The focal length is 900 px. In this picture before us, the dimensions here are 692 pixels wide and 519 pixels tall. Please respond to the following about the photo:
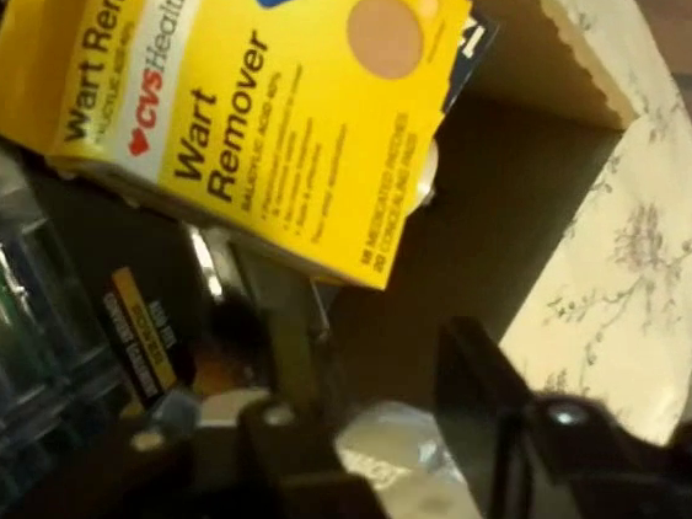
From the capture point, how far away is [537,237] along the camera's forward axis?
303mm

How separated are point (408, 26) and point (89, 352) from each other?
10.5 cm

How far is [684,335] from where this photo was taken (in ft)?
1.848

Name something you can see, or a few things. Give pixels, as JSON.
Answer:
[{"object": "yellow box", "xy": [250, 57]}]

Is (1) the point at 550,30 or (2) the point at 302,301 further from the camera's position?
(1) the point at 550,30

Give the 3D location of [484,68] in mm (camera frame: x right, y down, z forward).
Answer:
(45, -64, 309)

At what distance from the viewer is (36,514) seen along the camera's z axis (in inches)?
3.88

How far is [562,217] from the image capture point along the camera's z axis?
0.993 ft

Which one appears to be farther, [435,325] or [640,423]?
[640,423]

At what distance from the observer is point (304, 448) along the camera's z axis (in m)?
0.116

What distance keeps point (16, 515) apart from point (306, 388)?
50mm

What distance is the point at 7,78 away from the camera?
0.168m

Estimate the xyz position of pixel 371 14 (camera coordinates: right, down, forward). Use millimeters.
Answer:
(5, -55, 204)

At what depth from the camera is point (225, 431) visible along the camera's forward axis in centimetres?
12.9

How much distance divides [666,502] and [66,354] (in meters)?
0.135

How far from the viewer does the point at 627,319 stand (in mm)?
511

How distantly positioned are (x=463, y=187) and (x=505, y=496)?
195 mm

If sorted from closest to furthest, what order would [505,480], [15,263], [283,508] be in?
[283,508] < [505,480] < [15,263]
